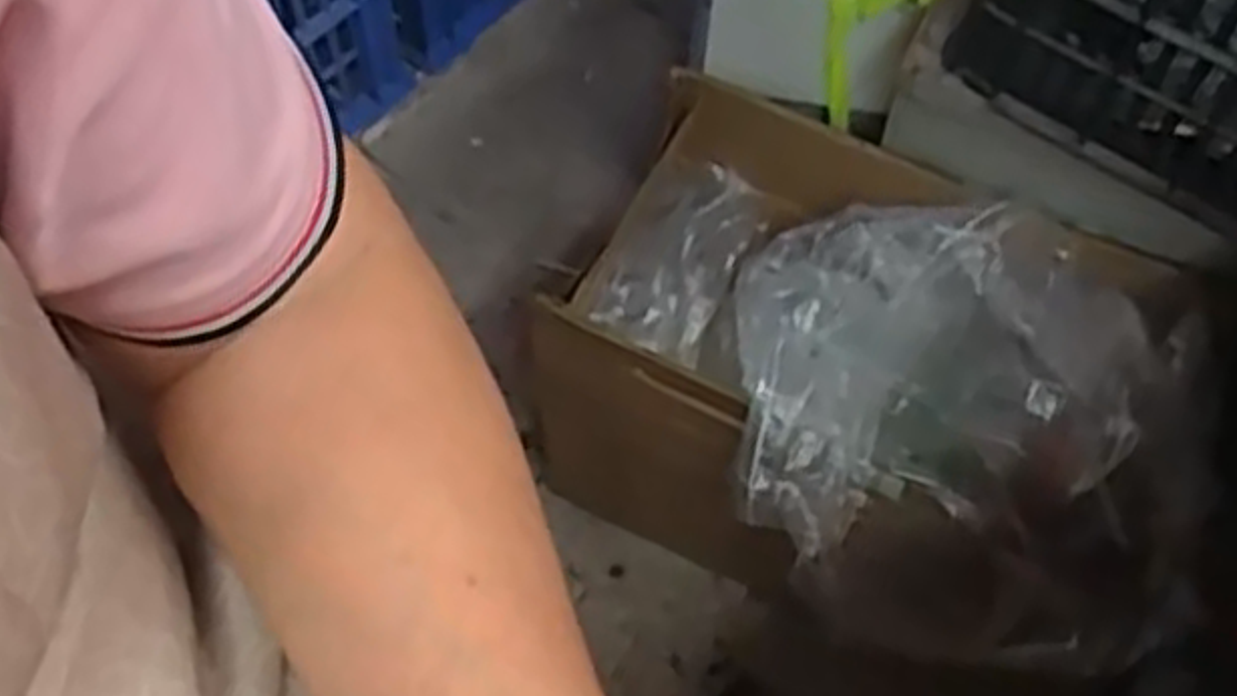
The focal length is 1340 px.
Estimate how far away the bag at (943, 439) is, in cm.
87.6
